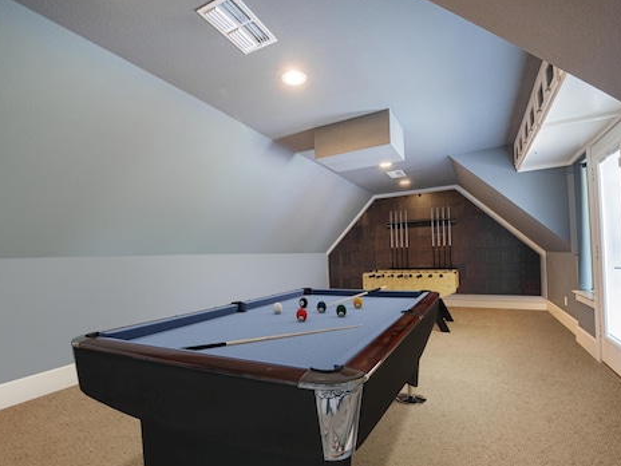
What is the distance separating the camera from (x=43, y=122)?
2.16m

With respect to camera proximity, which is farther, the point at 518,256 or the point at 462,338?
the point at 518,256

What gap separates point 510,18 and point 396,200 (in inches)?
218

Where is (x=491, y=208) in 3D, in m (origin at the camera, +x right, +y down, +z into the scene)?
(3.01, -0.40, 5.44)

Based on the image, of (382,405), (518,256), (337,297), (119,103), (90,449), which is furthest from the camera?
(518,256)

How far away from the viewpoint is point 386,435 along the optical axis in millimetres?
1856

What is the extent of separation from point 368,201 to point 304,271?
1.93 m

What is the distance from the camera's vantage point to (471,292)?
585cm

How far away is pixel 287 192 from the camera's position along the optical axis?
4559 millimetres

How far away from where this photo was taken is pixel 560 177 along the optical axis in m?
3.89

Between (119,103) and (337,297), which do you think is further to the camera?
(337,297)

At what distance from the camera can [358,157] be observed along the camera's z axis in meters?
3.22

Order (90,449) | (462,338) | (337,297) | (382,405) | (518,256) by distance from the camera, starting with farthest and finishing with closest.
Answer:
(518,256)
(462,338)
(337,297)
(90,449)
(382,405)

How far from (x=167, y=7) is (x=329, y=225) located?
4.84 metres

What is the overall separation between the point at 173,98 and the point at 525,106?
2.94 meters

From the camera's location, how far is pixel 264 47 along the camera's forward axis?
6.74ft

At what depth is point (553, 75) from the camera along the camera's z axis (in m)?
2.04

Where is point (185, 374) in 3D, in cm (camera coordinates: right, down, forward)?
(-38, 43, 102)

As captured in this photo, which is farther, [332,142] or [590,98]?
[332,142]

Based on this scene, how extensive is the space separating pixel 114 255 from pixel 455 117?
352cm

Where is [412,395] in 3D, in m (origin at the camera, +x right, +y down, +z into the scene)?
(0.73, 1.16, 2.31)

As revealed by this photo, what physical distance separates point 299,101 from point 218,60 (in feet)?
2.44

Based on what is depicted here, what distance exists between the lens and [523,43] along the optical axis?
4.10ft
